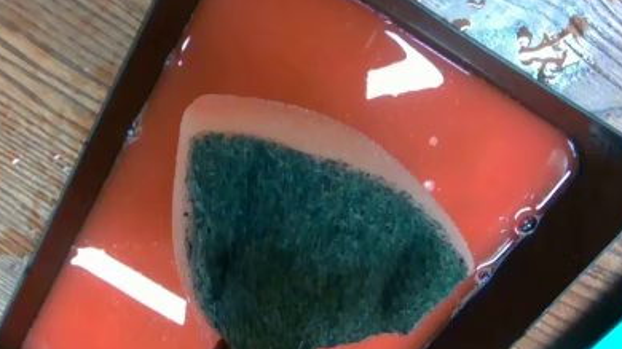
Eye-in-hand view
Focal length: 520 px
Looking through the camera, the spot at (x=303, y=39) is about 211 mm away.
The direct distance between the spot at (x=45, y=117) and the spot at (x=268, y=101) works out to 104 mm.
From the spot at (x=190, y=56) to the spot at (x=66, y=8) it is 59 mm.
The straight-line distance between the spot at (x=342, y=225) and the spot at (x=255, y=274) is 15 mm.
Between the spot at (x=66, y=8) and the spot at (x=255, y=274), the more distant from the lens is the spot at (x=66, y=8).
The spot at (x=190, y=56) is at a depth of 213 mm.
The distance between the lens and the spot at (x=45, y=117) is 227 mm.
